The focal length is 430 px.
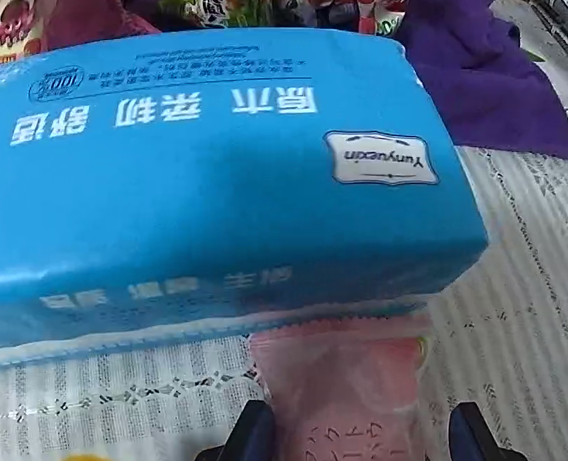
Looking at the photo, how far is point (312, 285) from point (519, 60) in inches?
6.78

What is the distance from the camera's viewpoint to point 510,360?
0.13 m

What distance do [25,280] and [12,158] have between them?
0.105 feet

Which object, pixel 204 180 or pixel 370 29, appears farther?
pixel 370 29

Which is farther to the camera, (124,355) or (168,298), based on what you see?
(124,355)

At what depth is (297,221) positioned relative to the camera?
0.09m

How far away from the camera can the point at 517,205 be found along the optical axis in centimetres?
17.6

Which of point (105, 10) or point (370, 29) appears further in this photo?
point (370, 29)

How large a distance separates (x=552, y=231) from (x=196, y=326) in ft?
0.52

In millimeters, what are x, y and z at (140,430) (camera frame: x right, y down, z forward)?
(-44, 56, 113)

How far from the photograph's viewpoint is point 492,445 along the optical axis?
0.08 m

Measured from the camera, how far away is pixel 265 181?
92 mm

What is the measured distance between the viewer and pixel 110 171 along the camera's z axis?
0.09 meters

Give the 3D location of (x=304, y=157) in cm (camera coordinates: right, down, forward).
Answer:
(0.4, -1.6, 9.6)

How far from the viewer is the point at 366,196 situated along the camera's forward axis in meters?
0.09

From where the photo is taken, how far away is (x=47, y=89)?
0.10 m

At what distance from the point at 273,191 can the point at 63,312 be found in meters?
0.05
